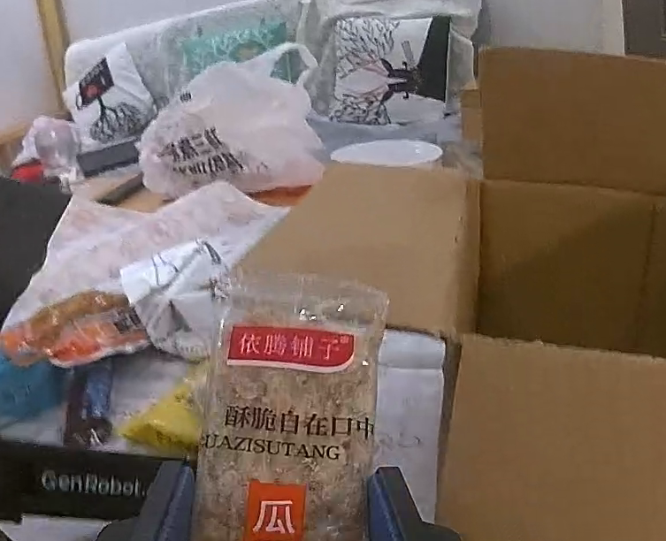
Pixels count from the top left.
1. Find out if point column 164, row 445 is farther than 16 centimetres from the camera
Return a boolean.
True
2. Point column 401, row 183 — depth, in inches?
10.6 inches.
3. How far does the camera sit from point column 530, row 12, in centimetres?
158.7 centimetres.
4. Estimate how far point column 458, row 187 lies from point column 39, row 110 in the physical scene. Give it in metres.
2.490 metres.
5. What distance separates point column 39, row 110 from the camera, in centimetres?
218.9 centimetres.
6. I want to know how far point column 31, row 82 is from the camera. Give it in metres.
2.133 metres.
